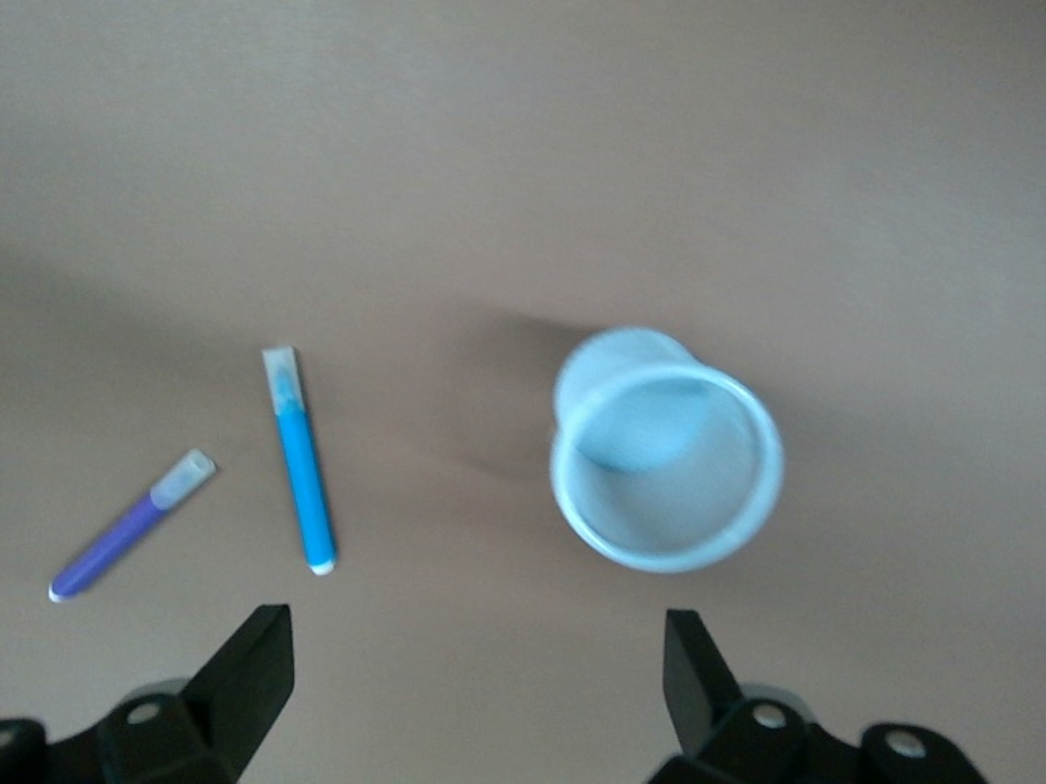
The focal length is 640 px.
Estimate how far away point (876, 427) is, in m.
0.352
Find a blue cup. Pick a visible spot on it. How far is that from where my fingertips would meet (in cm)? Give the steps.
Where the fingertips would meet: at (485, 624), depth ≈ 16.4 cm
Blue cup: at (666, 464), depth ≈ 35.0 cm
Forward = object depth − fingertip depth = 35.0 − 16.4 = 18.6 cm
Right of the fingertips ≈ 8.8 cm
Down from the fingertips ≈ -2.1 cm
Total distance = √(forward² + right² + down²) = √(18.6² + 8.8² + (-2.1)²) = 20.7 cm
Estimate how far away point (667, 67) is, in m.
0.301
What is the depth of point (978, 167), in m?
0.314
